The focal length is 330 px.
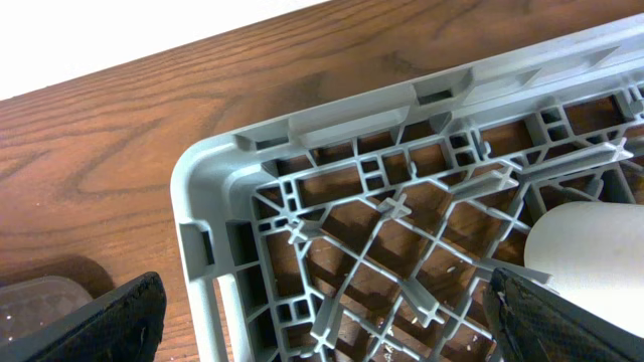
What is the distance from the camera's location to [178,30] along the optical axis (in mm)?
281

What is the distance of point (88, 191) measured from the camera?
288 millimetres

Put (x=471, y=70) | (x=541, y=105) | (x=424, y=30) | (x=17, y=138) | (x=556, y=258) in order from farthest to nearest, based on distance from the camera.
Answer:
1. (x=17, y=138)
2. (x=424, y=30)
3. (x=541, y=105)
4. (x=556, y=258)
5. (x=471, y=70)

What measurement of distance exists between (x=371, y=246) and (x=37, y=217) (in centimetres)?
29.6

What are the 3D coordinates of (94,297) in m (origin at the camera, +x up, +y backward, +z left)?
(-0.099, -0.272, 0.189)

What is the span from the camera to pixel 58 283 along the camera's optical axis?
0.27m

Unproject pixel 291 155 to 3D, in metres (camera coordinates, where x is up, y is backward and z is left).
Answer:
(0.016, -0.220, 0.019)

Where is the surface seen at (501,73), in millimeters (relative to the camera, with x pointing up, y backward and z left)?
(52, -159, -89)

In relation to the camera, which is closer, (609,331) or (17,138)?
(609,331)

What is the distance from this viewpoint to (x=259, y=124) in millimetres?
170

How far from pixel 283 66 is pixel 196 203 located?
157 mm

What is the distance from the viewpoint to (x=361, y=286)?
9.54 inches

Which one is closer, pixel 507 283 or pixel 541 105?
pixel 507 283

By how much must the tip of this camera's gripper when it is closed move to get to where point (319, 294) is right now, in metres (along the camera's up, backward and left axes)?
(-0.045, -0.132, 0.000)

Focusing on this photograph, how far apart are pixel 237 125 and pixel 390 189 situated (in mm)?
140

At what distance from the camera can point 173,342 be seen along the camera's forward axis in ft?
0.85

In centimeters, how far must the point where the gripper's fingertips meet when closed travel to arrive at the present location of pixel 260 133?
10.5

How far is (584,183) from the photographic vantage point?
0.22 m

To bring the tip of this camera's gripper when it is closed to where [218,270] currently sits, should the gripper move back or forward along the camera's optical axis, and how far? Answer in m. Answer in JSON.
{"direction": "forward", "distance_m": 0.084}

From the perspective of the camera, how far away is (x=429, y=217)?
24.1 centimetres

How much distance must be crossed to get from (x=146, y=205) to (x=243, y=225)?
106 millimetres

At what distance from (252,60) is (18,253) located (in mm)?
268

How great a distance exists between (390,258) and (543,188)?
11.6 centimetres

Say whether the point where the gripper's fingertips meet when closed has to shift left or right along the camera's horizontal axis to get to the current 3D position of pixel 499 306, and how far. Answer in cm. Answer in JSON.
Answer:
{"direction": "right", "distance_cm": 5.0}

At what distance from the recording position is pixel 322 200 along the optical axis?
25.2cm

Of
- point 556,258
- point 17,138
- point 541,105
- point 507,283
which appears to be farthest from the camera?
point 17,138

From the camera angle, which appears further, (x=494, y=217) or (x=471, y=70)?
(x=494, y=217)
